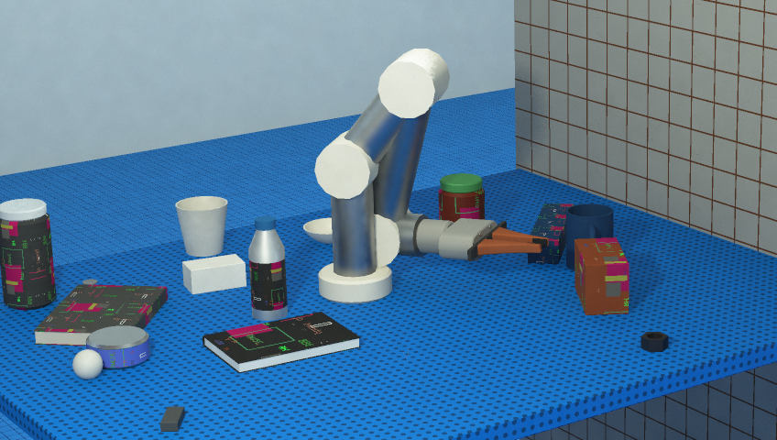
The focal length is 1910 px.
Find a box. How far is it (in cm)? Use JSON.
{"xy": [601, 276], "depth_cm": 268.9}
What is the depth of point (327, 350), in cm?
259.0
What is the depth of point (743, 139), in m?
2.943
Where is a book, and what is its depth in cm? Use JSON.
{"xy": [99, 312], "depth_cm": 272.2}
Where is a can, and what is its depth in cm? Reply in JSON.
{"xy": [120, 346], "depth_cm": 254.8}
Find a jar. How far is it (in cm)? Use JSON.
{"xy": [26, 255], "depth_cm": 277.1}
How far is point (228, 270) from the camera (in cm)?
285.6
